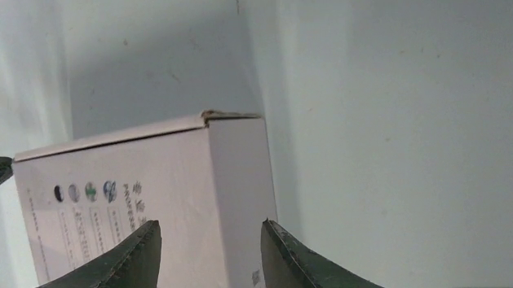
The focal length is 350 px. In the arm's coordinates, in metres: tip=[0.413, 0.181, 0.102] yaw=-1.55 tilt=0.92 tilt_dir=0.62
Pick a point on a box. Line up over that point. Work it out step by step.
Box: pixel (179, 171)
Where the gripper would land: (294, 195)
Error right in the picture ≈ -0.040 m
Error up in the picture ≈ 0.018 m
Picture right, in the arm's axes = (cos(yaw), sin(yaw)) = (cos(-1.55), sin(-1.55)) = (0.021, -1.000)
Picture up, in the arm's axes = (-sin(yaw), cos(yaw)) = (1.000, 0.021)
Move = error right × picture right + error up × picture up = -0.040 × (0.021, -1.000) + 0.018 × (1.000, 0.021) = (0.017, 0.040) m
New position = tip + move = (0.413, 0.181) + (0.017, 0.040) = (0.430, 0.221) m
Distance to move = √(0.017² + 0.040²) = 0.043 m
Already lined up (within 0.02 m)? 0.043 ≥ 0.02, so no
